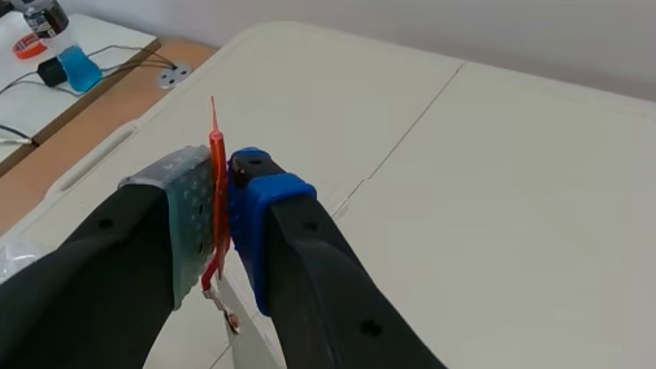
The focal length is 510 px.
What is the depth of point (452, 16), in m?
0.628
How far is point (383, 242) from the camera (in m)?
0.374
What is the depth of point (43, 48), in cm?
124.4
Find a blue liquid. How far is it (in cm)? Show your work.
Pixel: (85, 74)
Opposite edges: (69, 47), (90, 87)
Size in pixels = √((90 - 69)² + (87 - 47)²) = 45 px
Actual size ≈ 9.0 cm
Depth = focal length · actual size / size in pixels = 510 · 9.0 / 45 = 102.0 cm
